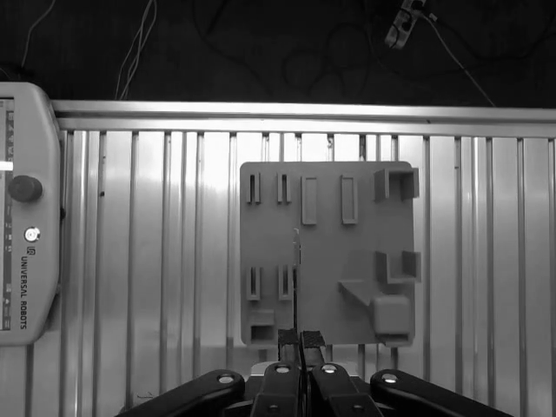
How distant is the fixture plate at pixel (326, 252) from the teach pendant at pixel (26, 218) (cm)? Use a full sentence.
Going straight from the teach pendant at pixel (26, 218) to the fixture plate at pixel (326, 252) covers 34.1 centimetres.
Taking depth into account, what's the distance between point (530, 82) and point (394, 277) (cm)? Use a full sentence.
Point (530, 82) and point (394, 277) sit about 134.4 centimetres from each other.
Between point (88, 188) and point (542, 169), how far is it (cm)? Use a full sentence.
The distance separating point (542, 169) and point (88, 188) is roughly 56.2 centimetres.
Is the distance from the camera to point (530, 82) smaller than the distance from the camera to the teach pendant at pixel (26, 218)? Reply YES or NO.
NO.
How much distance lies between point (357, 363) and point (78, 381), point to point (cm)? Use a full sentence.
A string stretched from point (357, 363) to point (78, 381) would measure 33.5 centimetres.
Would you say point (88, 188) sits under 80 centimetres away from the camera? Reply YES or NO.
YES.
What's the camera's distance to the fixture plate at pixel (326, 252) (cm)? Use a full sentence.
The distance between the camera and the fixture plate at pixel (326, 252) comes out to 40.9 centimetres.
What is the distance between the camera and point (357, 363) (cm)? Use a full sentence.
The distance between the camera and point (357, 363) comes out to 41.3 centimetres.
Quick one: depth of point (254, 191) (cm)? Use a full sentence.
By my estimate, point (254, 191) is 40.2 centimetres from the camera.
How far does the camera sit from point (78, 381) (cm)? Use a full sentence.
Point (78, 381) has a depth from the camera of 40.8 centimetres.
